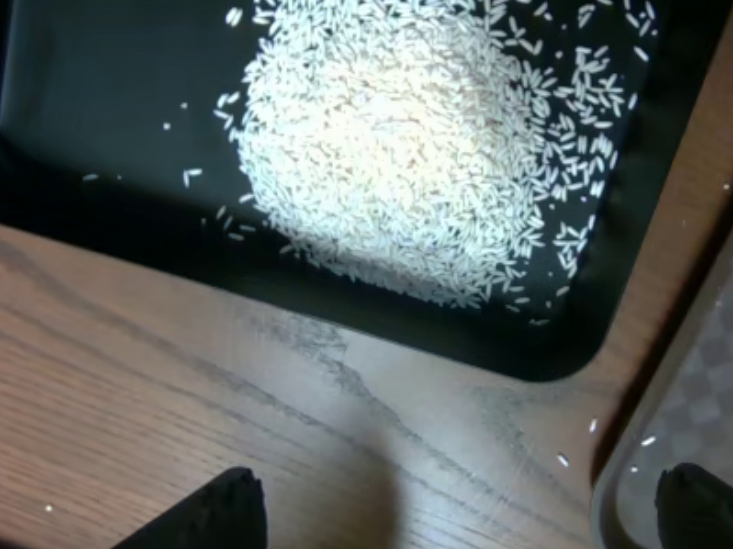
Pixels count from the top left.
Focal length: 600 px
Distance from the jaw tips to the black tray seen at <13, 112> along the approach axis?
Close to 180 mm.
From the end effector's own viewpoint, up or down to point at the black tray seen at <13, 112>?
Nudge it up.
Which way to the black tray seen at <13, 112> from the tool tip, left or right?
Left!
